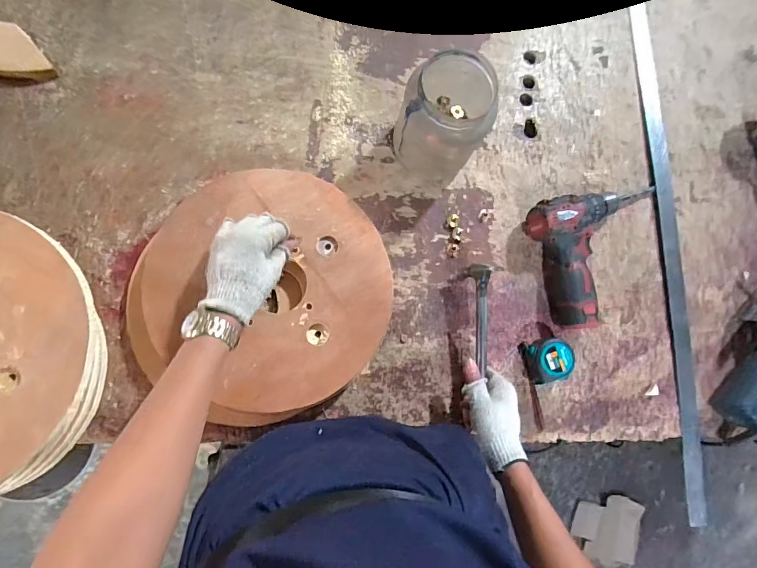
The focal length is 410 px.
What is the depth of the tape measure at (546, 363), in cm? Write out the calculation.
Opposite edges: (524, 365), (574, 355)
Real span ≈ 7.5 cm
Apparent span = √((574 - 524)² + (365 - 355)²) = 51 px
Distance from the camera = focal length · real span / apparent span = 410 · 7.5 / 51 = 60.3 cm
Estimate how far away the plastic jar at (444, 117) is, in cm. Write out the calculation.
Opposite edges: (468, 51), (429, 181)
Real span ≈ 18.7 cm
Apparent span = √((468 - 429)² + (181 - 51)²) = 136 px
Distance from the camera = focal length · real span / apparent span = 410 · 18.7 / 136 = 56.4 cm
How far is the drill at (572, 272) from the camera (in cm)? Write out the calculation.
Opposite edges: (614, 193), (558, 326)
Real span ≈ 21.8 cm
Apparent span = √((614 - 558)² + (326 - 193)²) = 144 px
Distance from the camera = focal length · real span / apparent span = 410 · 21.8 / 144 = 62.1 cm
